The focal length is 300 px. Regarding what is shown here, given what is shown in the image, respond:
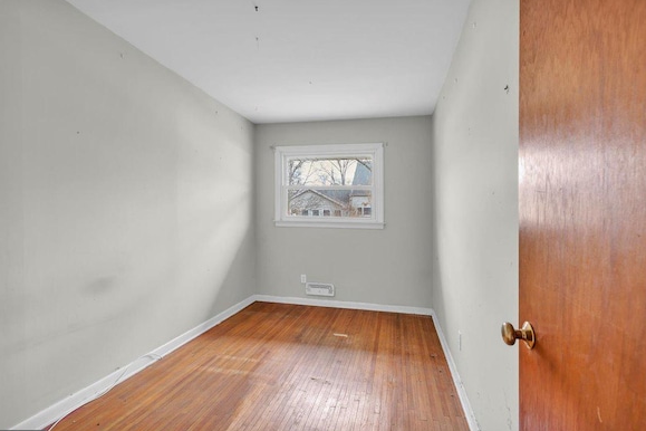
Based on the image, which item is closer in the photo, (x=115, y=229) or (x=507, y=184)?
(x=507, y=184)

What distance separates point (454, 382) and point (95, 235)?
262 cm

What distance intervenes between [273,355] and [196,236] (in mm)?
1340

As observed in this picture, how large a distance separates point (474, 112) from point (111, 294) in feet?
8.34

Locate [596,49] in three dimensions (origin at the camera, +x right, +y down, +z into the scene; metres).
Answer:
(0.43, -0.26, 0.47)

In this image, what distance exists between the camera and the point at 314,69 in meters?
2.49

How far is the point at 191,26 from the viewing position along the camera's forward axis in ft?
6.35

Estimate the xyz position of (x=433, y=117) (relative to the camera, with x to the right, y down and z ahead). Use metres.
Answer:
(1.28, -1.13, 3.46)

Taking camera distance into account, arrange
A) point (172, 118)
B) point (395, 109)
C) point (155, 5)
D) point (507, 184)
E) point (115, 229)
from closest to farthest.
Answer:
point (507, 184), point (155, 5), point (115, 229), point (172, 118), point (395, 109)

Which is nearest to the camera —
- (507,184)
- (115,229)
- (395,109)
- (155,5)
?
(507,184)

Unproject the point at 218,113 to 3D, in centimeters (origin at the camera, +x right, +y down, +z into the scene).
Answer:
(-113, -110, 326)

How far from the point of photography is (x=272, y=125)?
4.03m

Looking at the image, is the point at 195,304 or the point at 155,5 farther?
the point at 195,304

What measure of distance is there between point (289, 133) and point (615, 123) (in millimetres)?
3783

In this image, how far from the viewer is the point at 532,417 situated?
711mm

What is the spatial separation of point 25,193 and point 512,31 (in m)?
2.34

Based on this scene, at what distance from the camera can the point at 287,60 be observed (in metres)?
2.35

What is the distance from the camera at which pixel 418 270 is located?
12.0 ft

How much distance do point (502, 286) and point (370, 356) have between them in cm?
164

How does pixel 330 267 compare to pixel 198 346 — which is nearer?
pixel 198 346

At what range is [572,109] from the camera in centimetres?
54

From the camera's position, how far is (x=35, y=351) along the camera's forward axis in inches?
64.1

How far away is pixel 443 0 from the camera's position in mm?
1671
